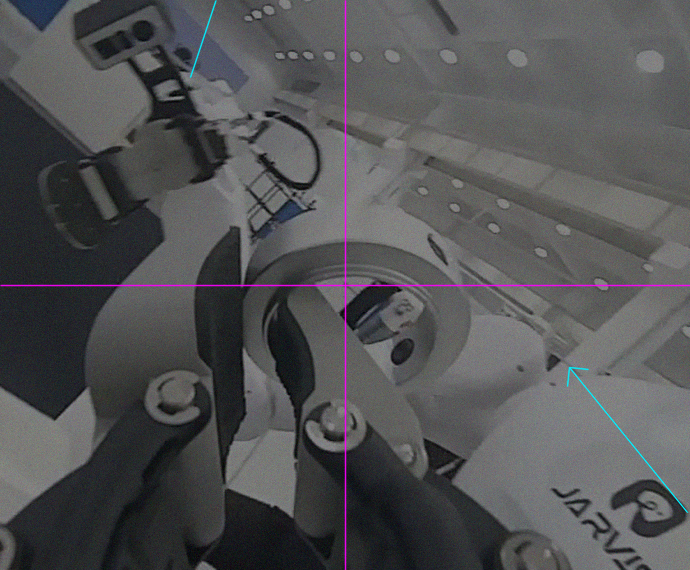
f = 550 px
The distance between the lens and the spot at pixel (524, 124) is six hundred ninety-one centimetres.
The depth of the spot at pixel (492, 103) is seven hundred eight centimetres.
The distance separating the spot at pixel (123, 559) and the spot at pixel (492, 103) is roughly seven hundred sixty centimetres.
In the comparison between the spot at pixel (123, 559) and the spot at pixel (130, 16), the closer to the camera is the spot at pixel (123, 559).
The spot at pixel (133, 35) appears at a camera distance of thirty-six centimetres.
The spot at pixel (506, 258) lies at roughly seven hundred twenty-seven centimetres from the camera.
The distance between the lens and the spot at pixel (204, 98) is forty-six centimetres.
